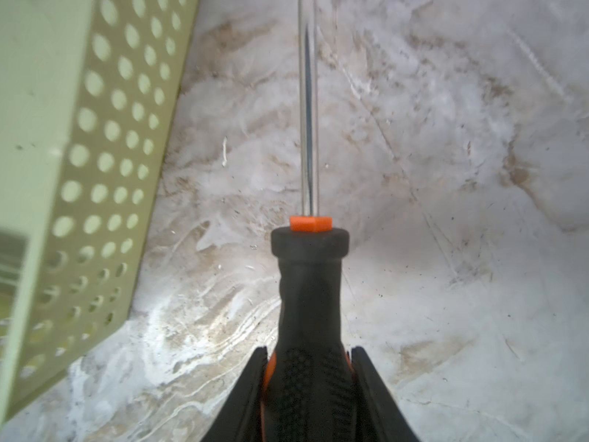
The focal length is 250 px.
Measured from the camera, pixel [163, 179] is 184 mm away.
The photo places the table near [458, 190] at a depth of 175 mm.
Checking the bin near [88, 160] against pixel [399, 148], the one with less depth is the bin near [88, 160].
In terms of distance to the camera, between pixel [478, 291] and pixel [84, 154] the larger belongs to pixel [478, 291].
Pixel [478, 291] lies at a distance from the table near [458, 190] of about 72 mm.
